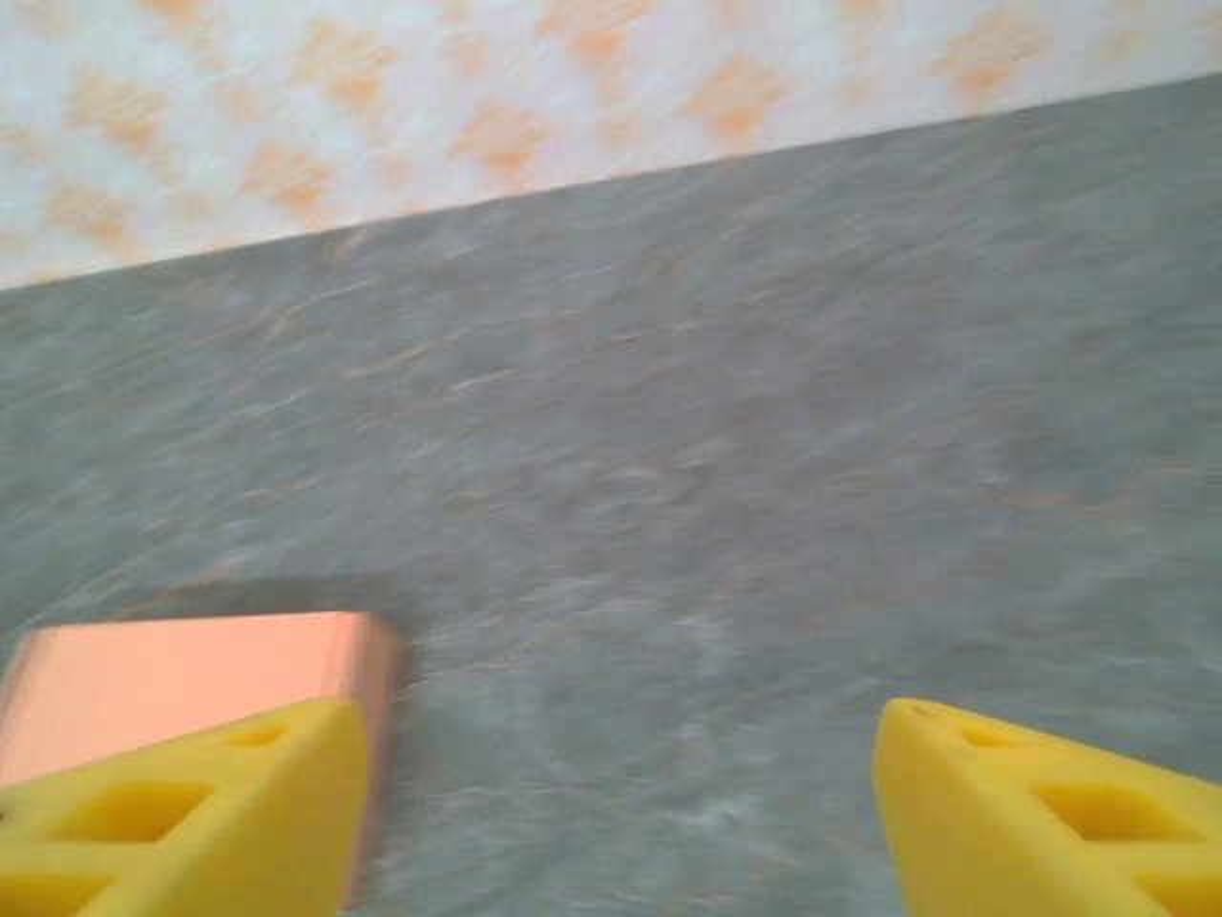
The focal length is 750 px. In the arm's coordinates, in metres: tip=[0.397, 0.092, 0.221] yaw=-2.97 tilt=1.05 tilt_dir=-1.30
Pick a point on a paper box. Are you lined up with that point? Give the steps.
Paper box: at (180, 673)
Where the gripper would land if it went straight down: (728, 870)
Error right in the picture ≈ -0.208 m
Error up in the picture ≈ 0.069 m
Picture right, in the arm's axes = (cos(yaw), sin(yaw)) = (cos(-2.97), sin(-2.97)) = (-0.985, -0.171)
Picture up, in the arm's axes = (-sin(yaw), cos(yaw)) = (0.171, -0.985)
Move = error right × picture right + error up × picture up = -0.208 × (-0.985, -0.171) + 0.069 × (0.171, -0.985) = (0.217, -0.032) m
Target = tip + move = (0.397, 0.092) + (0.217, -0.032) = (0.614, 0.060) m
Length of the move = √(0.217² + (-0.032)²) = 0.219 m
Lined up (within 0.02 m)? 0.219 ≥ 0.02, so no
